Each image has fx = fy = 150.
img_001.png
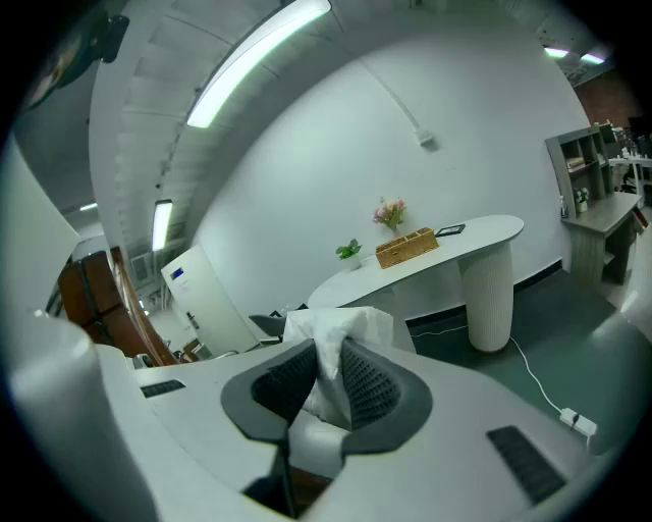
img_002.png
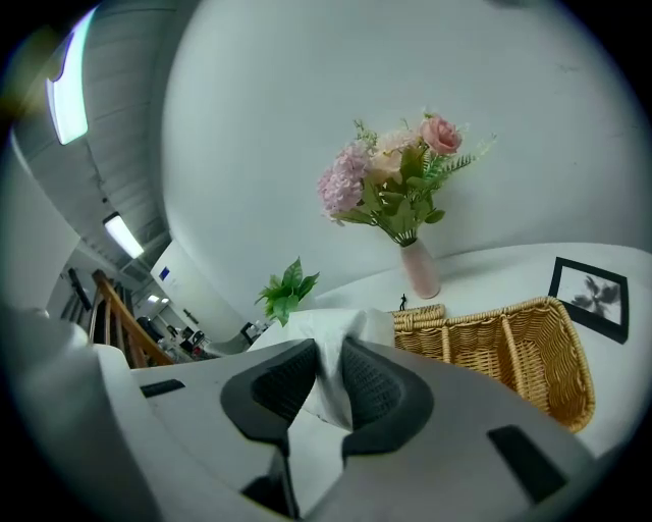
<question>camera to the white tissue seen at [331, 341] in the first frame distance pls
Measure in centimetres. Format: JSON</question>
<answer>{"value_cm": 10}</answer>
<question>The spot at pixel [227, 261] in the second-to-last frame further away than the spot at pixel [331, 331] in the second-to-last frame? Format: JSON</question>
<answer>{"value": true}</answer>
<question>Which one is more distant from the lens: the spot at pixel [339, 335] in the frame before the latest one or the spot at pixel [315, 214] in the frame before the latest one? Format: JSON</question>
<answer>{"value": "spot at pixel [315, 214] in the frame before the latest one"}</answer>
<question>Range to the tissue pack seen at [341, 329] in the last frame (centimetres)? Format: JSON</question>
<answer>{"value_cm": 10}</answer>
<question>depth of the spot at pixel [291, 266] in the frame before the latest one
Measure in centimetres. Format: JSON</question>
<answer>{"value_cm": 154}</answer>
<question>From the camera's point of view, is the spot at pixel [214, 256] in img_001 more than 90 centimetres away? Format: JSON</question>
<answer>{"value": true}</answer>
